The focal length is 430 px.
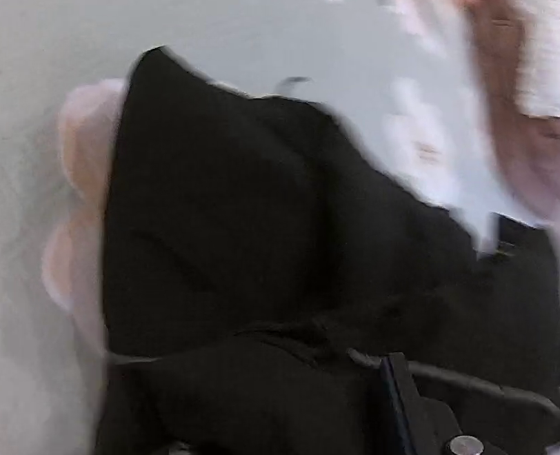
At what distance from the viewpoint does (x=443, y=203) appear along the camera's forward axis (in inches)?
23.00

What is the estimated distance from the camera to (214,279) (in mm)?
188

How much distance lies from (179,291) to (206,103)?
0.090 m

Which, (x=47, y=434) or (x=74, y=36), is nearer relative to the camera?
(x=47, y=434)

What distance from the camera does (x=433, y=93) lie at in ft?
2.127

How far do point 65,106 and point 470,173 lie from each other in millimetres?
694

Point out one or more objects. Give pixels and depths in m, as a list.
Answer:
- black garment [271, 224]: 0.193 m

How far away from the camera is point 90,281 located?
20.5cm

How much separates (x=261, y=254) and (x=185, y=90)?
0.088 metres

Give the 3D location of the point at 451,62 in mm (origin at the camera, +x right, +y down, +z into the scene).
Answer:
(342, -346, 783)

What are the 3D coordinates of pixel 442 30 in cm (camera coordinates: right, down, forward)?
(32.9, -42.3, 78.7)

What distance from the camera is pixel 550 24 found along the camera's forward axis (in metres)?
0.841

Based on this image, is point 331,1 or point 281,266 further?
point 331,1

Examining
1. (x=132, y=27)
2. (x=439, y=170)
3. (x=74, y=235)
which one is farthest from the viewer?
(x=439, y=170)

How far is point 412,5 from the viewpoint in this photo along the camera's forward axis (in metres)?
0.672

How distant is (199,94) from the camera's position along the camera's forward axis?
0.660 ft

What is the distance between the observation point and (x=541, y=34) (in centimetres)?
83.7

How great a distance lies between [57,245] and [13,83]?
90mm
